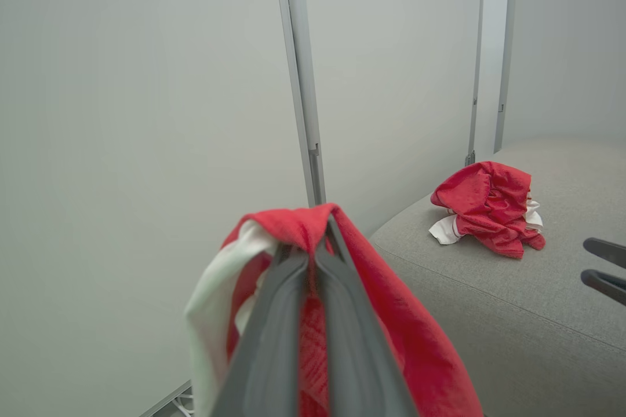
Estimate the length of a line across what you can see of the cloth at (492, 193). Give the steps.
Real size ≈ 13.7 cm
Edge pixels: (483, 243), (498, 163)
Size in pixels = sqrt((498 - 483)^2 + (243 - 163)^2) = 81 px
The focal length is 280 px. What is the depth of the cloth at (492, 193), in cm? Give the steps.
Depth = focal length * real size / size in pixels = 280 * 13.7 / 81 = 47.4 cm
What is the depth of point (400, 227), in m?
0.61
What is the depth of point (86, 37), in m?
0.41
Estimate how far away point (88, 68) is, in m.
0.42
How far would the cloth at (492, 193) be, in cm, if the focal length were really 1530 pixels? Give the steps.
Depth = focal length * real size / size in pixels = 1530 * 13.7 / 81 = 258.8 cm
